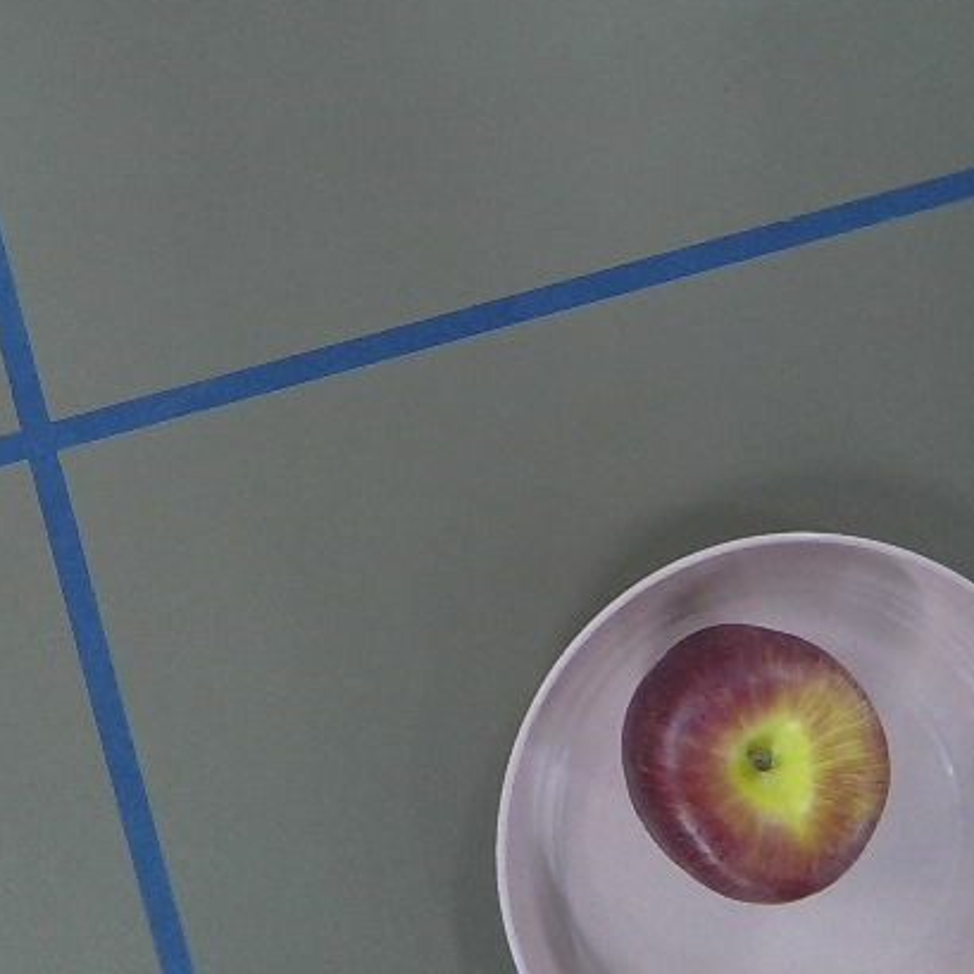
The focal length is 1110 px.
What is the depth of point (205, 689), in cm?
37.5
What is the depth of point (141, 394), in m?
0.381
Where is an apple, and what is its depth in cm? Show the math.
Position in the image: (758, 770)
Endpoints: (670, 858), (842, 664)
Span in pixels = sqrt((842 - 670)^2 + (858 - 664)^2) = 259 px
Physical span: about 7.4 cm
Depth = focal length * physical span / span in pixels = 1110 * 7.4 / 259 = 31.7 cm
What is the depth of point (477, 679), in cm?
37.8
